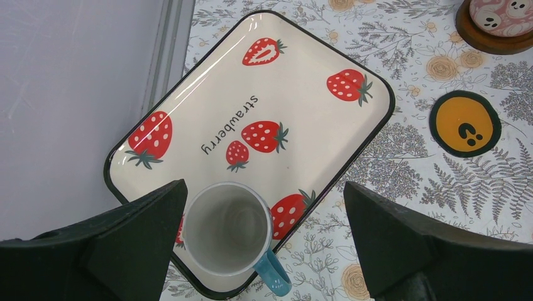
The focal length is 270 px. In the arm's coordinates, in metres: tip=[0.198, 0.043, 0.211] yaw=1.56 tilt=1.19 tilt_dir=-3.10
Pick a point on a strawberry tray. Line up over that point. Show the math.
Strawberry tray: pixel (302, 75)
Where the gripper would land: (288, 216)
Offset right in the image ≈ 0.026 m
Offset up in the image ≈ 0.198 m
Image right, in the arm's axes = (cos(yaw), sin(yaw)) = (cos(1.56), sin(1.56)) = (0.011, 1.000)
Image up, in the arm's axes = (-sin(yaw), cos(yaw)) = (-1.000, 0.011)
Move = offset right × image right + offset up × image up = 0.026 × (0.011, 1.000) + 0.198 × (-1.000, 0.011) = (-0.198, 0.028) m
Target = tip + move = (0.198, 0.043) + (-0.198, 0.028) = (0.000, 0.071) m
Distance to move = √((-0.198)² + 0.028²) = 0.200 m
Lined up already (within 0.02 m)? 0.200 ≥ 0.02, so no
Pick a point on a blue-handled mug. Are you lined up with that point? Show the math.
Blue-handled mug: pixel (227, 229)
Where the gripper would land: (288, 216)
Offset right in the image ≈ -0.074 m
Offset up in the image ≈ -0.016 m
Image right, in the arm's axes = (cos(yaw), sin(yaw)) = (cos(1.56), sin(1.56)) = (0.011, 1.000)
Image up, in the arm's axes = (-sin(yaw), cos(yaw)) = (-1.000, 0.011)
Move = offset right × image right + offset up × image up = -0.074 × (0.011, 1.000) + (-0.016) × (-1.000, 0.011) = (0.015, -0.074) m
Target = tip + move = (0.198, 0.043) + (0.015, -0.074) = (0.213, -0.031) m
Distance to move = √(0.015² + (-0.074)²) = 0.076 m
Lined up (within 0.02 m)? 0.076 ≥ 0.02, so no
